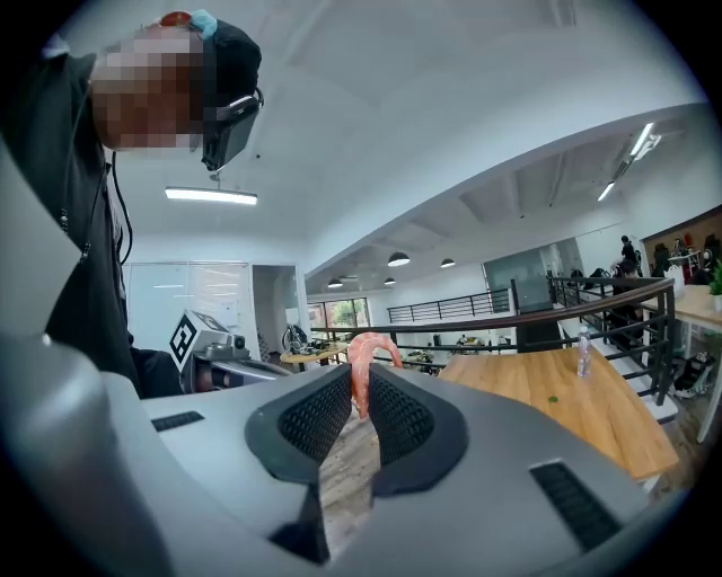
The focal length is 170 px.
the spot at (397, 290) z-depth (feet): 29
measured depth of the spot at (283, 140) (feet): 6
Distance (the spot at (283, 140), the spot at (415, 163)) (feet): 6
